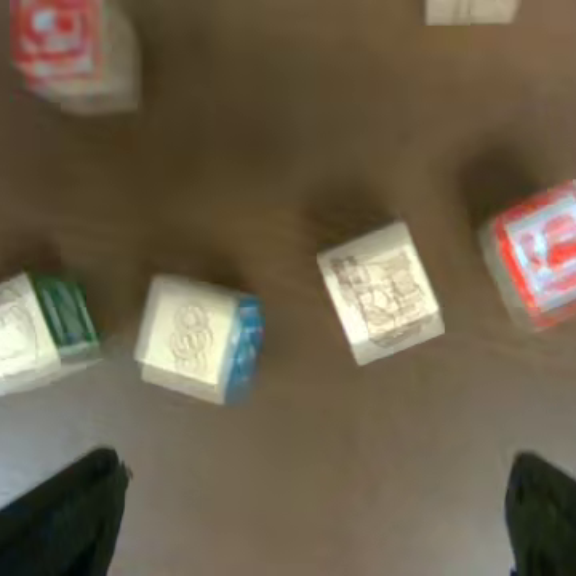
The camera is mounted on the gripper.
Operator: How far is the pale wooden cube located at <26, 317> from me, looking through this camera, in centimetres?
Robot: 18.2 centimetres
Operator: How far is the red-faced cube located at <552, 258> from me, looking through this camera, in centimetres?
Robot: 15.4 centimetres
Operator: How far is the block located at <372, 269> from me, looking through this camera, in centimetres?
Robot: 16.3 centimetres
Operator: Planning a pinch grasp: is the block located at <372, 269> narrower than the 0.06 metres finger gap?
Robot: yes
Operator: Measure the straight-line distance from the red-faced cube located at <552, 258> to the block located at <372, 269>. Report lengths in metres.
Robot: 0.054 metres
